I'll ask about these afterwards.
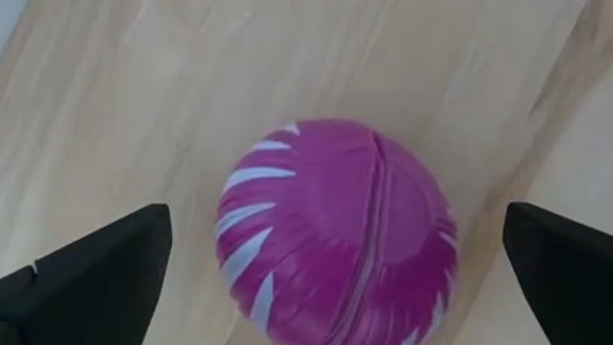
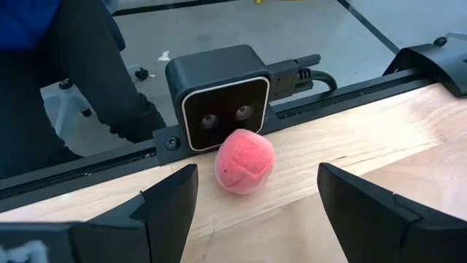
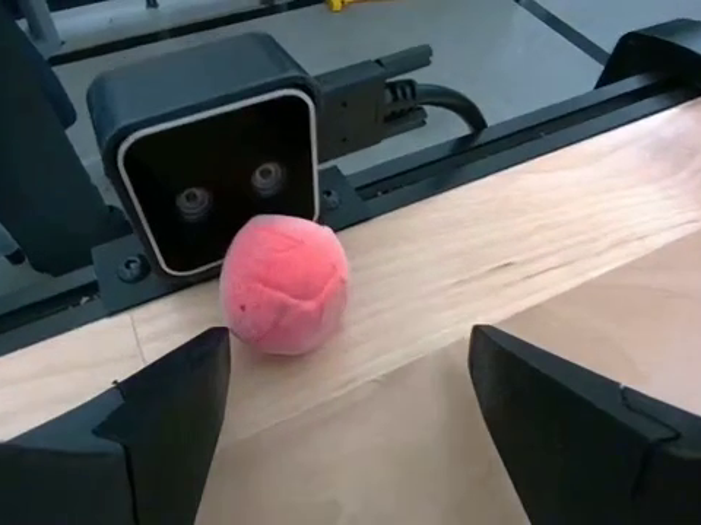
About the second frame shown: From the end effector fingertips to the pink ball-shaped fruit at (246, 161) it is 0.8 cm.
